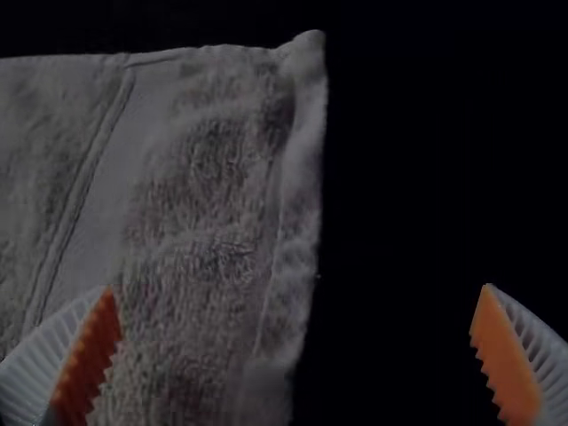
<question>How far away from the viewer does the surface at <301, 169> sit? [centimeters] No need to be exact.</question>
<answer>17</answer>
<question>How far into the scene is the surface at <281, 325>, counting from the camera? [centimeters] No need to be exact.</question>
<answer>14</answer>
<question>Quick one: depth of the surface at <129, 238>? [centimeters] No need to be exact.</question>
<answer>16</answer>
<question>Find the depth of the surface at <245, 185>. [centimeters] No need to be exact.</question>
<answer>17</answer>
